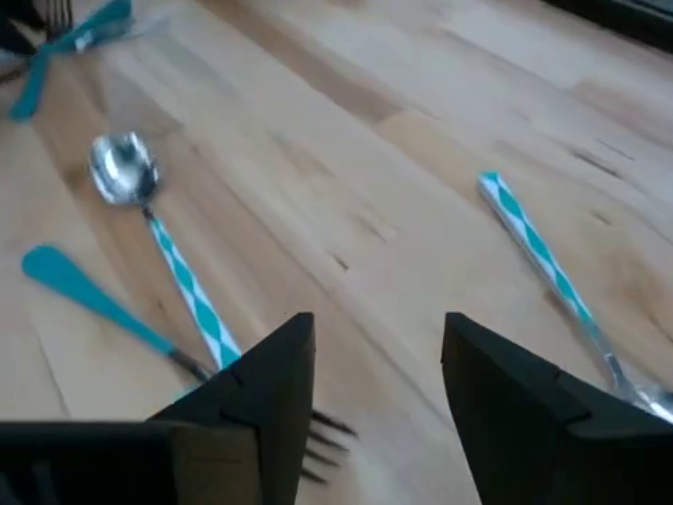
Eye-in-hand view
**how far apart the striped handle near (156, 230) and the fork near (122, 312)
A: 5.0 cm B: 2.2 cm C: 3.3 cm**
A: 5.0 cm

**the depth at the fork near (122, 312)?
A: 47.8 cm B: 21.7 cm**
B: 21.7 cm

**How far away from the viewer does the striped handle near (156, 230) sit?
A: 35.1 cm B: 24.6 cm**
B: 24.6 cm

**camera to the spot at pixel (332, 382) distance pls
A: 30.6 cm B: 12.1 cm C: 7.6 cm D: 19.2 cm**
D: 19.2 cm

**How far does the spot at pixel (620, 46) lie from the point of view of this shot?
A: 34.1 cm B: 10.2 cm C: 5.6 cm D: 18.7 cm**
A: 34.1 cm

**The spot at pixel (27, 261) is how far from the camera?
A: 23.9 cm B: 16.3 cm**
A: 23.9 cm

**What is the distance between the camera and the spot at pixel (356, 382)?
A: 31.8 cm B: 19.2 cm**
B: 19.2 cm

